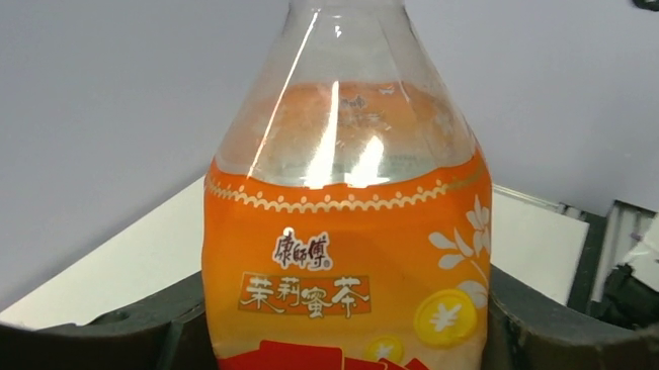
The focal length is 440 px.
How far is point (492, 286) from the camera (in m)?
0.097
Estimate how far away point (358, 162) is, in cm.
7.7
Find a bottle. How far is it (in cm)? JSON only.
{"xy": [346, 252], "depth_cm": 7.3}
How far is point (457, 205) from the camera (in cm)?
8.0
